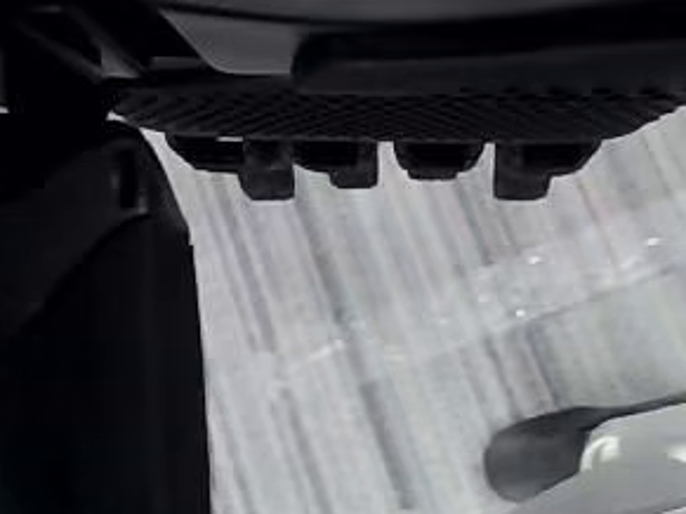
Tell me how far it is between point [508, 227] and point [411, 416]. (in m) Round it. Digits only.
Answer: 0.20
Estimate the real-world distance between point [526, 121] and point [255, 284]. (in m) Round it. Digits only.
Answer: 0.66
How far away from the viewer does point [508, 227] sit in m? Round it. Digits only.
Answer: 0.67
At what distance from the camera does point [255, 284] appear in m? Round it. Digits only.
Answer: 0.73
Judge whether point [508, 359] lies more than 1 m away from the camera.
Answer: no
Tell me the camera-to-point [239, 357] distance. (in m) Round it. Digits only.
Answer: 0.71
